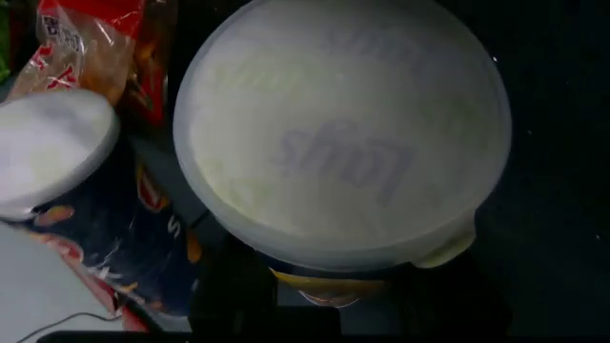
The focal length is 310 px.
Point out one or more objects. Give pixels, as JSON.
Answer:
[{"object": "white lid", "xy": [344, 133]}]

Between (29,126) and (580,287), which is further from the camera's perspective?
(580,287)

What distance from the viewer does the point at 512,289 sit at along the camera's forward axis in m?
0.31

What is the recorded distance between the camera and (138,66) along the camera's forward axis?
1.267 feet

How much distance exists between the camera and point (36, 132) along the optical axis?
5.01 inches

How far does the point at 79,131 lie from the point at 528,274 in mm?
380

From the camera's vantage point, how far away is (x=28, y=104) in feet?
0.46

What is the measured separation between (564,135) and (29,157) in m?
0.34

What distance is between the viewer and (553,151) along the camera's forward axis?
0.26m

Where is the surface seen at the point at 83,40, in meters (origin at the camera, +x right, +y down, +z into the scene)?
(-0.248, -0.149, 0.351)

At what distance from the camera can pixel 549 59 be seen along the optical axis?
22.0 centimetres

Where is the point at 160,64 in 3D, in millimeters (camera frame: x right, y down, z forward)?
(-186, -140, 404)

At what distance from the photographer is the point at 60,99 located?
14.1 centimetres

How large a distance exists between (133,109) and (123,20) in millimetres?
128

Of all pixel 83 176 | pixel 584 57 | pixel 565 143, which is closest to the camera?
pixel 83 176

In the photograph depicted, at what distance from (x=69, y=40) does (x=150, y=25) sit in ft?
0.32

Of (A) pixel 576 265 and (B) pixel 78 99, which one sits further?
(A) pixel 576 265

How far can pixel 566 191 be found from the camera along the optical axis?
0.28 meters
